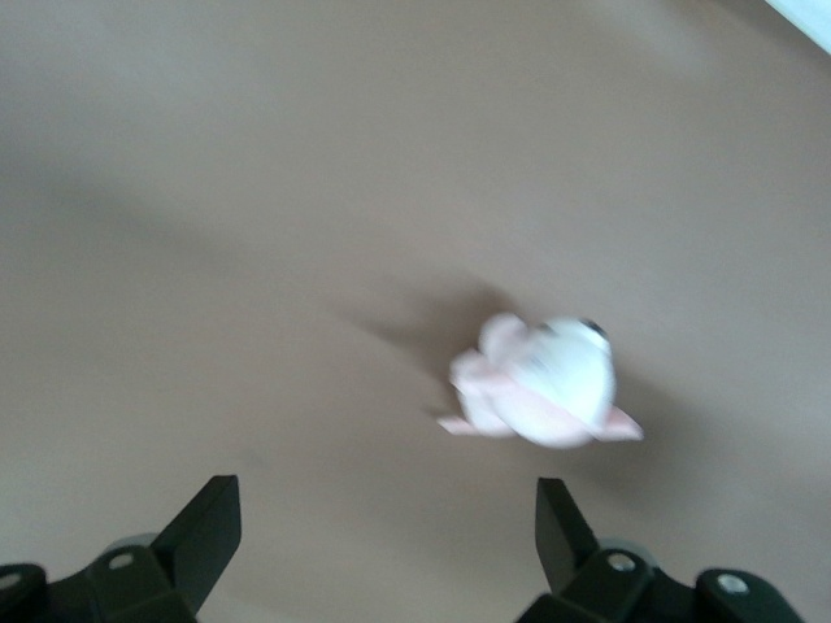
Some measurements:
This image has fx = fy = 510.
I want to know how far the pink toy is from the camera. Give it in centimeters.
40.1 cm
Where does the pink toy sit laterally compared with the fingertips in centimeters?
10.4 cm right
